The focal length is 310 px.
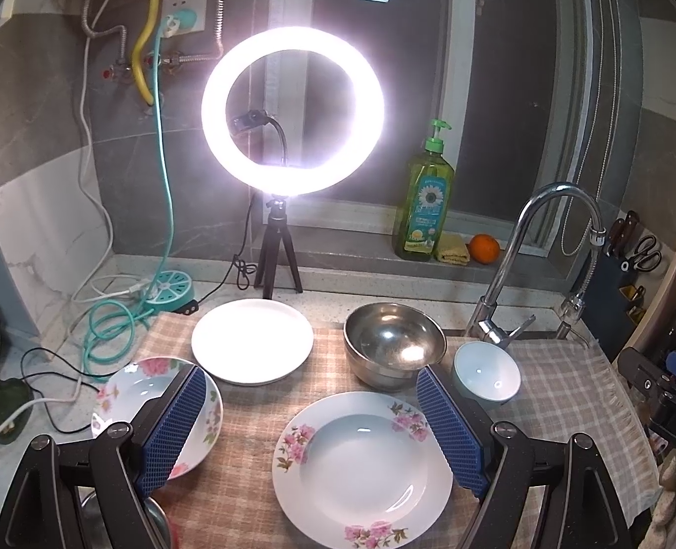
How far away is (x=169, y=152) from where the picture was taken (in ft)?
1.568

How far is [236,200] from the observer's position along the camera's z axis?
539mm

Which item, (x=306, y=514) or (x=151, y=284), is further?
(x=151, y=284)

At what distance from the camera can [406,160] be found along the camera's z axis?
25.52 inches

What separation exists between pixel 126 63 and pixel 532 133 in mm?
913

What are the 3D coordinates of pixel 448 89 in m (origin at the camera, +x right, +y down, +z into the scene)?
(0.252, -0.407, 0.552)

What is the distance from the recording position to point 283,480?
0.258 metres

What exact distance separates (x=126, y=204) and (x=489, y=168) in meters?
0.851

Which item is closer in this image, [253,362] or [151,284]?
[253,362]

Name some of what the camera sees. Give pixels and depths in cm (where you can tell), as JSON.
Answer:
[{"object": "steel bowl", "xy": [393, 344], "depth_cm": 43.7}, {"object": "smaller floral plate", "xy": [138, 396]}, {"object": "checked cloth", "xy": [237, 525], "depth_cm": 22.2}, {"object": "large floral deep plate", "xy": [361, 471], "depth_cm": 29.3}, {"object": "white bowl", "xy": [488, 370], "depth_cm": 38.5}, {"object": "plain white plate", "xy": [252, 340], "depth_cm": 45.2}]

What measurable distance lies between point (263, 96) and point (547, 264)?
2.723ft

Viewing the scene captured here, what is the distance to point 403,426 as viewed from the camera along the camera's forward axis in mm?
332

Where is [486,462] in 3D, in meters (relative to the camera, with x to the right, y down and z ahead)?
(0.042, 0.051, 0.065)

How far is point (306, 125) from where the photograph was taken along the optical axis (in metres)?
0.580

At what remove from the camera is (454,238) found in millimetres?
664

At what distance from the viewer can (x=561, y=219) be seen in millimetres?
687

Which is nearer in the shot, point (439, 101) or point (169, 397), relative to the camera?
point (169, 397)

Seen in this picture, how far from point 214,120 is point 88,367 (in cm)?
44.2
